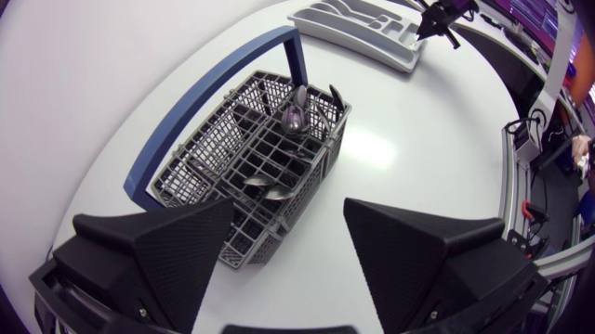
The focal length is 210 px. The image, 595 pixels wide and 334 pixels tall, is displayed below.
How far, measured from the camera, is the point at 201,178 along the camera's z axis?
208mm

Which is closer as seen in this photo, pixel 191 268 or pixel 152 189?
pixel 191 268

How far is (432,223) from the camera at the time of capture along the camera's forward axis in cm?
5.8

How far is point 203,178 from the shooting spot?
0.208m

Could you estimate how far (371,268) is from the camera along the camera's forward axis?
8.2cm

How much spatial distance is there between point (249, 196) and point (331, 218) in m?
0.147

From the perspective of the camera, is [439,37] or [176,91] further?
[439,37]

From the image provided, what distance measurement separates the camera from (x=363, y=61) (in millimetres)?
455

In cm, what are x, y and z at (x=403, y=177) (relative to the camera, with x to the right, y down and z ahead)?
(18.8, 4.3, 30.7)

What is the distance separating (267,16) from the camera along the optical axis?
0.631 m

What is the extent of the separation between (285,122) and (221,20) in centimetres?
60.6

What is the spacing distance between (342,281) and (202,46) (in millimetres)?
716

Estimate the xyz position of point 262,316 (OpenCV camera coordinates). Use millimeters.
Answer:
(-36, 232, 226)

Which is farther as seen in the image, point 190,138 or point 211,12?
point 211,12

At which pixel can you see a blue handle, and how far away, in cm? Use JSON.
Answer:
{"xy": [193, 96], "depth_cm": 12.9}

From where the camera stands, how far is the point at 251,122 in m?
0.241

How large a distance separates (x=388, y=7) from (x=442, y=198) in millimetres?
760

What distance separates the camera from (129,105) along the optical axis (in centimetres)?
46.1
